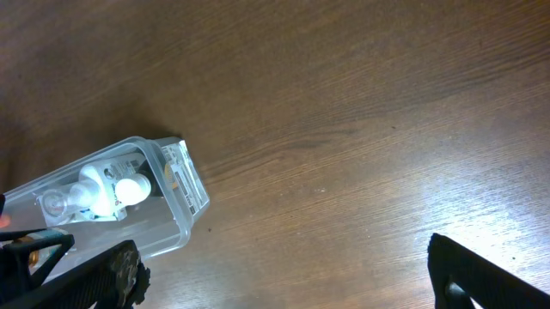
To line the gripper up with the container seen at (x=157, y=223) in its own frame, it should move 18 cm left and 20 cm down.
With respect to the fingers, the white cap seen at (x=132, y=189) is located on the left.
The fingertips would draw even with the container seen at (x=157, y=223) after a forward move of 27 cm.
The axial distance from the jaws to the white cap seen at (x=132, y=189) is 17 cm.
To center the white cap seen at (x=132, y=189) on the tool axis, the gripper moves 15 cm left and 8 cm down.
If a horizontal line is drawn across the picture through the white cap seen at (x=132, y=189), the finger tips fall below it.
